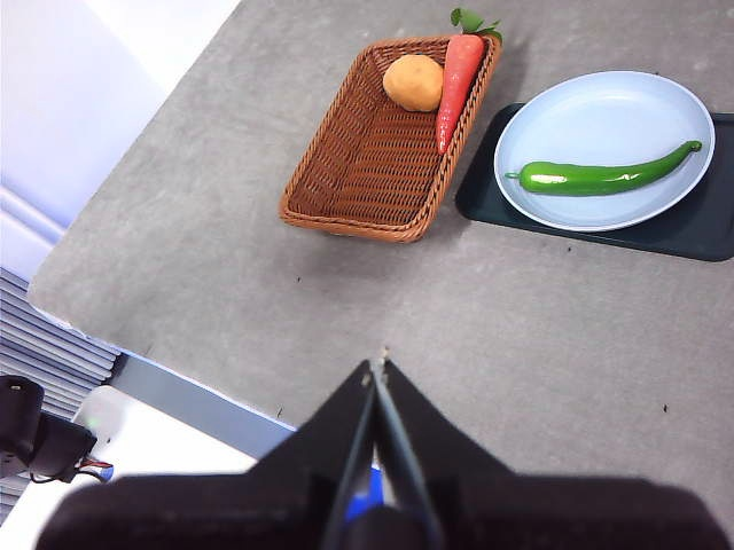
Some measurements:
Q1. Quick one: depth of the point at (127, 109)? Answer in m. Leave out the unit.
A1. 1.372

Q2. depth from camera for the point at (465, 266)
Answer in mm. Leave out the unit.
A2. 524

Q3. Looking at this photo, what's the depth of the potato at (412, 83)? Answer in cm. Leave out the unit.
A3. 59.6

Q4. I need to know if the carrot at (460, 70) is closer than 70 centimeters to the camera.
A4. yes

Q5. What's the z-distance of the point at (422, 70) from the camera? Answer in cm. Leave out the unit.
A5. 59.2

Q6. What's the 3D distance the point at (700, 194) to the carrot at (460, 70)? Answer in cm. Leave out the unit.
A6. 27.0

